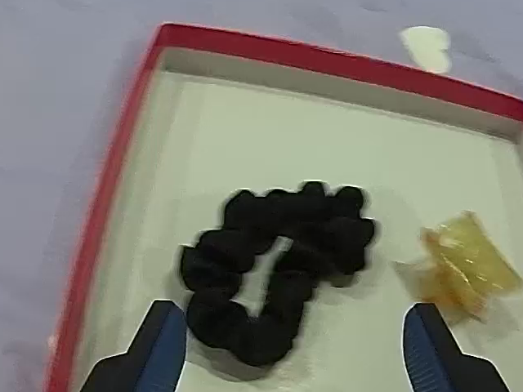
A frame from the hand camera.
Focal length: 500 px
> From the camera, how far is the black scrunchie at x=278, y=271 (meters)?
0.185 meters or so.
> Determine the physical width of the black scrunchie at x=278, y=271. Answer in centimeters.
About 4.6 centimeters, judging by the image.
